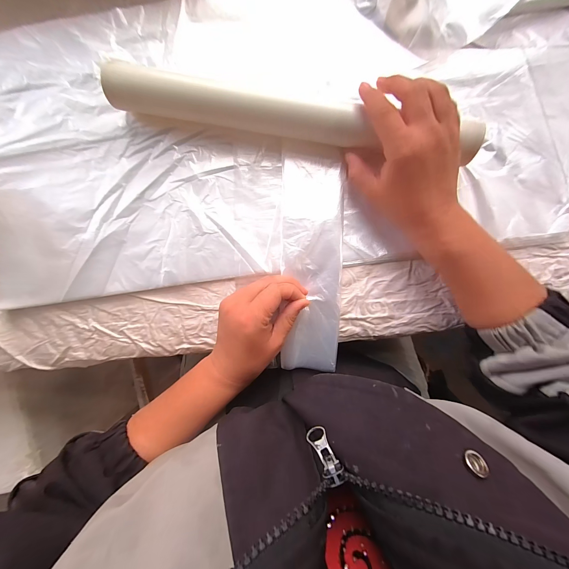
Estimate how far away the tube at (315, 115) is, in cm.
25.6
